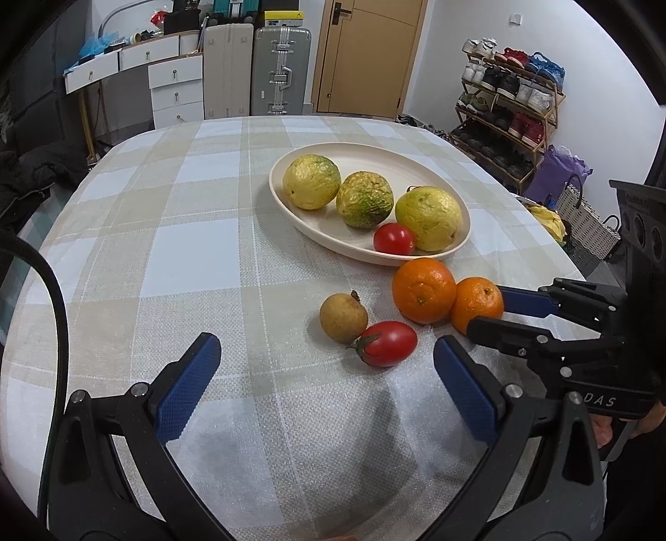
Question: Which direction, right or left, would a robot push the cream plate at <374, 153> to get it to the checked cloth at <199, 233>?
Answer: Left.

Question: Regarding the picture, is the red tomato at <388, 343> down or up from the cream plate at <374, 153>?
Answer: Down.

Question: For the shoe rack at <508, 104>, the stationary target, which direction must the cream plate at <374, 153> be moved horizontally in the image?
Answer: Right.

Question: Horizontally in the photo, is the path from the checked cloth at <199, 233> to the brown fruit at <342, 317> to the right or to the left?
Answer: Right.

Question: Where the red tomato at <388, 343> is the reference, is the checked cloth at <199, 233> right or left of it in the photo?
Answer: Left.

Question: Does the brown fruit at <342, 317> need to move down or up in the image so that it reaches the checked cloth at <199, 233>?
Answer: Up.

